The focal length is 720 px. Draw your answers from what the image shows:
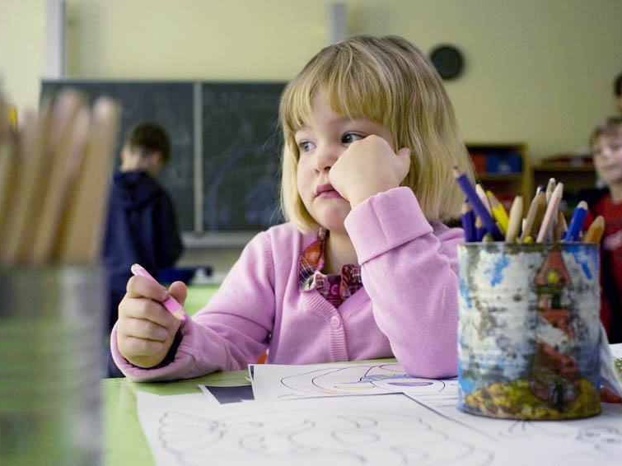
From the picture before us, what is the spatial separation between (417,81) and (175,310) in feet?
1.77

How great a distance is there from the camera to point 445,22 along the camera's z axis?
4664 millimetres

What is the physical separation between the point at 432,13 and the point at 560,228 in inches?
174

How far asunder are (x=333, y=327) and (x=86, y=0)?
3.93 meters

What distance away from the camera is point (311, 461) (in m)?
0.40

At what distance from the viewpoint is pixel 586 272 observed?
19.8 inches

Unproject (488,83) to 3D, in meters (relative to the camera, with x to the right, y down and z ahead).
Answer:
(1.17, -0.98, 4.71)

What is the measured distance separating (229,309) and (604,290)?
161cm

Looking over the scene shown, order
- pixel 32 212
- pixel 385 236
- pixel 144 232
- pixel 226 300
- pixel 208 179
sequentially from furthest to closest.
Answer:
pixel 208 179 > pixel 144 232 > pixel 226 300 > pixel 385 236 > pixel 32 212

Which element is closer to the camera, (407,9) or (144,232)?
(144,232)

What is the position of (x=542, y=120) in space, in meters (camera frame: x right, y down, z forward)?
(1.53, -0.74, 4.74)

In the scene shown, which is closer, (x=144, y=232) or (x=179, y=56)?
(x=144, y=232)

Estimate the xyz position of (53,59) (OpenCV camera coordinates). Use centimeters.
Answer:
(-151, -102, 419)

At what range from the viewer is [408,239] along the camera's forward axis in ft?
2.37

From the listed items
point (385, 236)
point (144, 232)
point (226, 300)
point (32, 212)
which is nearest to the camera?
point (32, 212)

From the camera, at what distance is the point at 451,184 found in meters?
1.10

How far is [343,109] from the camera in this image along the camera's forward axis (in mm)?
980

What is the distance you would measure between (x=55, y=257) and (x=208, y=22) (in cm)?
439

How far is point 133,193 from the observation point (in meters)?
2.90

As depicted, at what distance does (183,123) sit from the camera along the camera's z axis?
4310 millimetres

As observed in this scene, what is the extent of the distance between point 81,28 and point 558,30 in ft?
10.1

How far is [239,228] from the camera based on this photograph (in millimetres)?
4313

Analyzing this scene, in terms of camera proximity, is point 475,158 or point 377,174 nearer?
point 377,174
